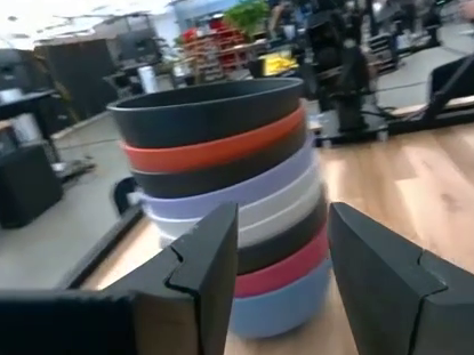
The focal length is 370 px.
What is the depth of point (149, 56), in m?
5.379
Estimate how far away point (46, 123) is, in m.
4.035
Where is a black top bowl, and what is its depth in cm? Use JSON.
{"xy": [197, 114], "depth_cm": 22.7}
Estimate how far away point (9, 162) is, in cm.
316.4
